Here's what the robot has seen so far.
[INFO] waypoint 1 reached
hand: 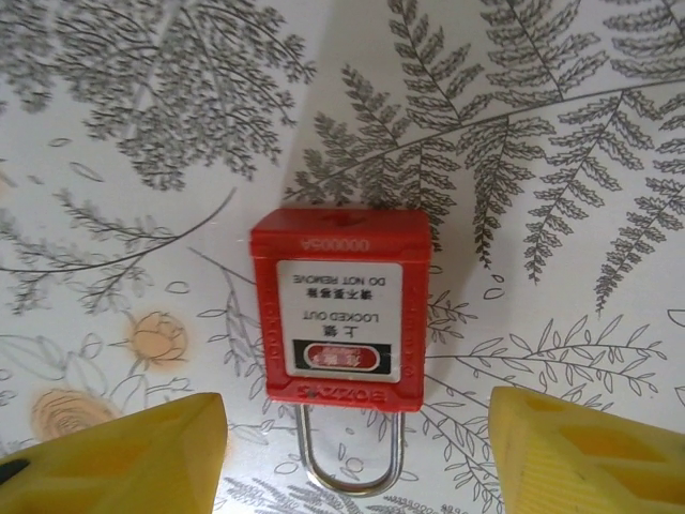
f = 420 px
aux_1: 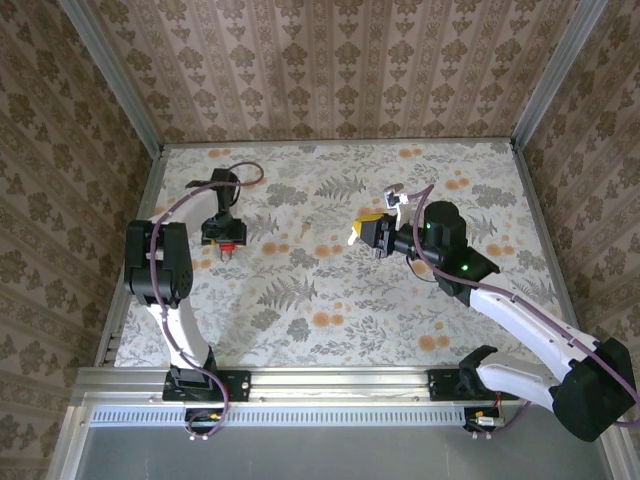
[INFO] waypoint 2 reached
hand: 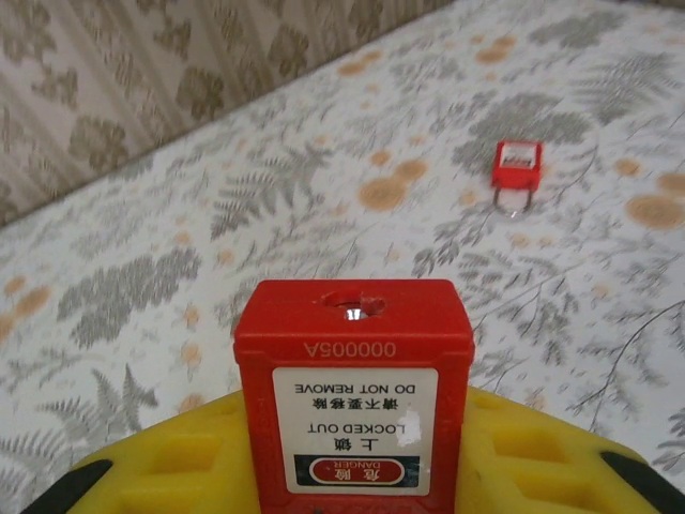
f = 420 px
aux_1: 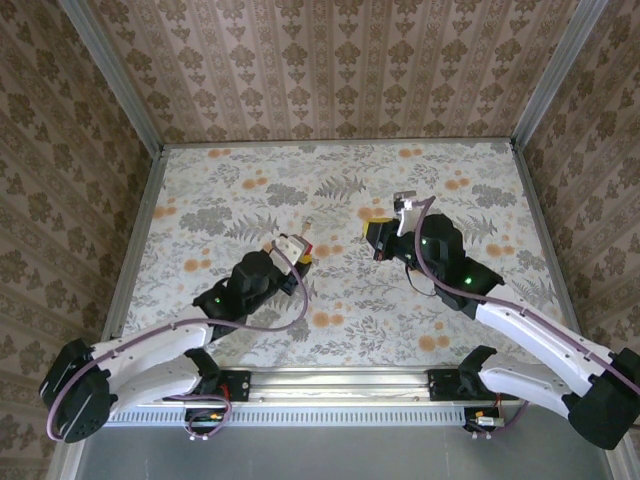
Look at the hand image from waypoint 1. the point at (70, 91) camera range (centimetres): 10.4
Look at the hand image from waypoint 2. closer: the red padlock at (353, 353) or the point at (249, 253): red padlock at (353, 353)
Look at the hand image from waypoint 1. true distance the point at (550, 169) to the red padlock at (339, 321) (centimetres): 5.9
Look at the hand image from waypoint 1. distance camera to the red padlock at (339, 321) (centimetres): 9.3
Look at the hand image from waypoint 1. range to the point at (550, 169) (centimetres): 9.4
